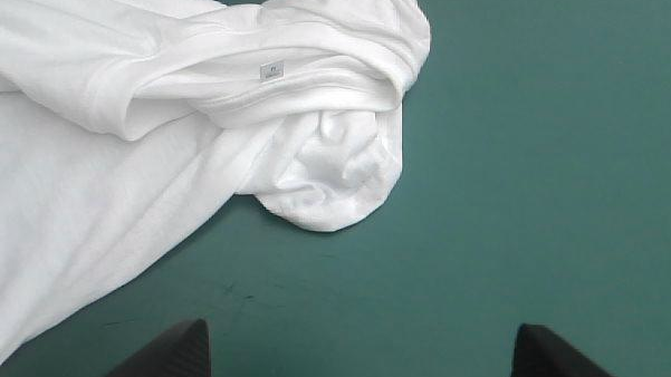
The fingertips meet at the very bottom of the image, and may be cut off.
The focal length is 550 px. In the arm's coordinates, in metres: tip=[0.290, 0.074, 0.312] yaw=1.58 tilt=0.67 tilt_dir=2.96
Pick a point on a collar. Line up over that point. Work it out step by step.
Collar: pixel (272, 69)
Spot straight below the gripper: (297, 374)
Offset right in the image: about -0.028 m
Offset up in the image: about 0.190 m
Image right, in the arm's axes = (cos(yaw), sin(yaw)) = (cos(1.58), sin(1.58)) = (-0.009, 1.000)
Image up, in the arm's axes = (-sin(yaw), cos(yaw)) = (-1.000, -0.009)
Move = offset right * image right + offset up * image up = -0.028 * (-0.009, 1.000) + 0.190 * (-1.000, -0.009) = (-0.190, -0.030) m
Target = tip + move = (0.290, 0.074) + (-0.190, -0.030) = (0.100, 0.044) m
Distance to move = sqrt((-0.190)^2 + (-0.030)^2) = 0.192 m
Lined up to begin with (within 0.02 m)? 0.192 >= 0.02, so no
